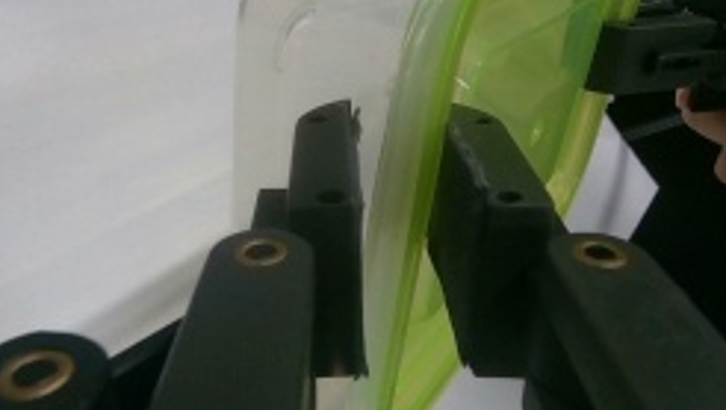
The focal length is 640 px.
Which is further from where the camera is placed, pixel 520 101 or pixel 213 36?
pixel 213 36

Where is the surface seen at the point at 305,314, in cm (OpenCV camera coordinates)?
(-0.6, 1.1, 6.6)

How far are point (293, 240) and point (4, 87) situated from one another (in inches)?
6.84

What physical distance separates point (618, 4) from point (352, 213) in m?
0.158

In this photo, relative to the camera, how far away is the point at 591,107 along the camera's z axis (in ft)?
0.755

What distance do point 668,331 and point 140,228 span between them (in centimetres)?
18.7

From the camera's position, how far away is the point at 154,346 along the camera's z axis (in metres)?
0.073

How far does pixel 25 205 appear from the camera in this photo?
195 mm

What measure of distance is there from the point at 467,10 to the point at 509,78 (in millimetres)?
101

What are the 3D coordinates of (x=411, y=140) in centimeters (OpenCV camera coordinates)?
(0.8, -1.0, 10.0)

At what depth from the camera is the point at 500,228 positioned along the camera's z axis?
0.082 meters

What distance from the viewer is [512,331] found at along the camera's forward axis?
0.088 meters

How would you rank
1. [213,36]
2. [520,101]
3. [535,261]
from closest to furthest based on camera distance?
[535,261] → [520,101] → [213,36]

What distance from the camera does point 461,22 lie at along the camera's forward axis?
0.097m

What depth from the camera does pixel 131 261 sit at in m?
0.211

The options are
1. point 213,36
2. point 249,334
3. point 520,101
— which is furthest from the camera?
point 213,36

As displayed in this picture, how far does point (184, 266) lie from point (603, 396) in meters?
0.182

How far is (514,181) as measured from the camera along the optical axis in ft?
0.286

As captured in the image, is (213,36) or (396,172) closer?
(396,172)

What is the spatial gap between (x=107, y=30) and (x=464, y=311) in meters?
0.210

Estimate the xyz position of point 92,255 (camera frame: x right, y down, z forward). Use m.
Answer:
(-0.086, 0.016, 0.203)

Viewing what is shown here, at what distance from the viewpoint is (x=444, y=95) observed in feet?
0.324

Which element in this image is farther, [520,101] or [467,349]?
[520,101]
